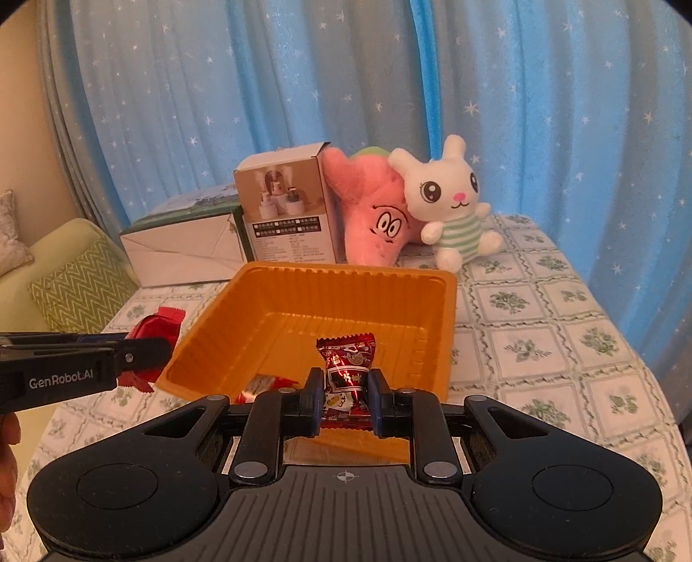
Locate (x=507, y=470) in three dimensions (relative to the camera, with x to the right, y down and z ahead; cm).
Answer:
(3.3, 3.5, 5.3)

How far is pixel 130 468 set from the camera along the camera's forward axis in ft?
0.159

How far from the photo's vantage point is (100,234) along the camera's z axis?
1.072m

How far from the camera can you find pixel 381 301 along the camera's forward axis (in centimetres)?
37.5

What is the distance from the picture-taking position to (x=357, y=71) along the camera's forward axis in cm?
53.6

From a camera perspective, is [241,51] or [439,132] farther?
[241,51]

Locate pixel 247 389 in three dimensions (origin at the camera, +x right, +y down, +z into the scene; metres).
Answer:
(-0.098, 0.090, 0.303)

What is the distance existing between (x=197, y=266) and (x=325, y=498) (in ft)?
1.797

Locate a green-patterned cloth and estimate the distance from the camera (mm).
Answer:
(541,346), 318 mm

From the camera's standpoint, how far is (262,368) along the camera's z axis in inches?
14.27

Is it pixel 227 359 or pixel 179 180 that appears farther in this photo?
pixel 179 180

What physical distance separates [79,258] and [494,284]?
1.362 m

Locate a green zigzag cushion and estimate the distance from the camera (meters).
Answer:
[78, 290], 0.893 meters

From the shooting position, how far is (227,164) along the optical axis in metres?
0.798

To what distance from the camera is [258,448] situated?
6.4cm

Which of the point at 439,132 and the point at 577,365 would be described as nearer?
the point at 577,365

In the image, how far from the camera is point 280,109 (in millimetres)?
687

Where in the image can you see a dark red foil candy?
(346, 359)

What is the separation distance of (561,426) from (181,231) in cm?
59.1

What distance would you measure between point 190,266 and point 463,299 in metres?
0.450
